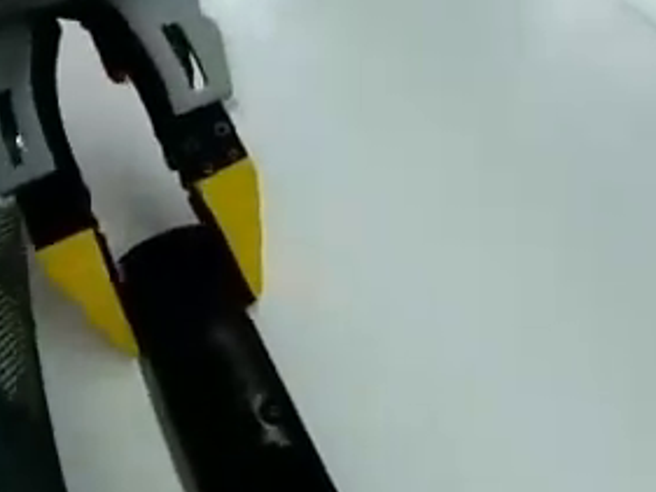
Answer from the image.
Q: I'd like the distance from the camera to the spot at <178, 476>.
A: 5.4 inches.
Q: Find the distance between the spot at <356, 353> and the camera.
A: 6.5 inches.
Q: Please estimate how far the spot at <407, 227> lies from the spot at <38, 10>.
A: 6.4 inches.
